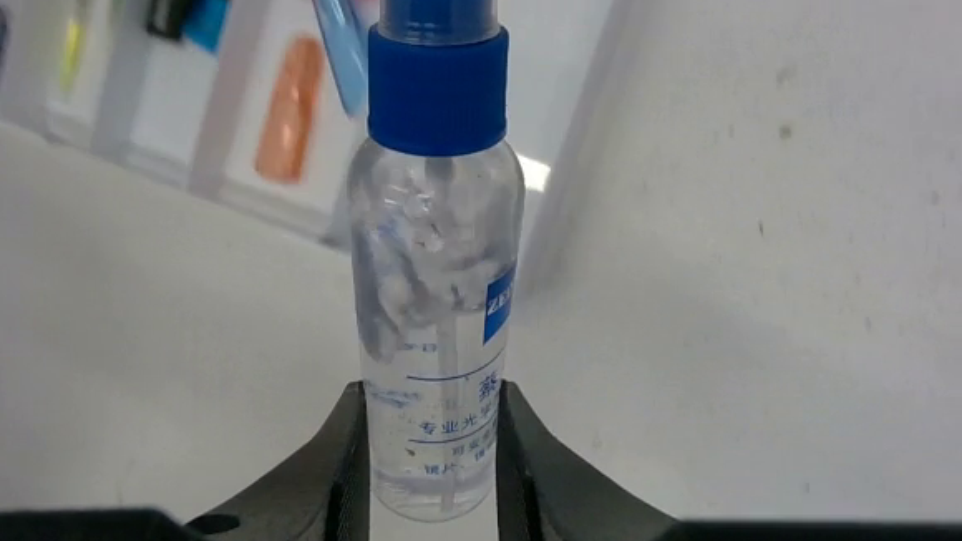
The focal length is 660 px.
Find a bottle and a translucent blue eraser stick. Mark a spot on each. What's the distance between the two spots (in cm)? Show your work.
Bottle: at (437, 178), depth ≈ 10.8 cm
Translucent blue eraser stick: at (344, 34), depth ≈ 36.0 cm
Offset in the image plane ≈ 13.8 cm
Depth offset = 36.0 − 10.8 = 25.2 cm
Total distance = √(offset in the image plane² + depth offset²) = √(13.8² + 25.2²) = 28.7 cm
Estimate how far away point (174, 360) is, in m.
0.44
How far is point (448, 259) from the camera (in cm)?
11.2
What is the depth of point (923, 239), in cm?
29.7
